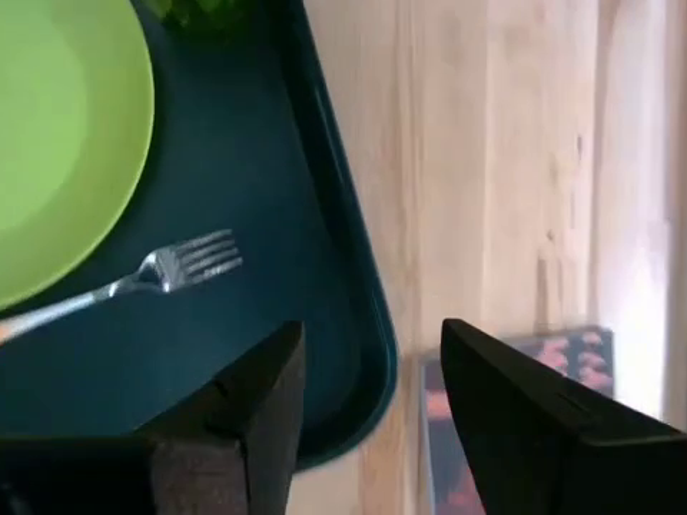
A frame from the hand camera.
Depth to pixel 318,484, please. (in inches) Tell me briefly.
Roughly 13 inches.

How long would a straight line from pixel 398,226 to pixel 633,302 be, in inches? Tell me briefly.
Best guess: 8 inches.

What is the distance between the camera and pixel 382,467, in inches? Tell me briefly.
Maybe 13 inches.

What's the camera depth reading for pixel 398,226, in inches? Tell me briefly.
I'd say 13 inches.

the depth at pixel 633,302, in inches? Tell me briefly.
The depth is 14 inches.

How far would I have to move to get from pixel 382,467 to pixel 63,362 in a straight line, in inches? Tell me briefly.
Just about 9 inches.

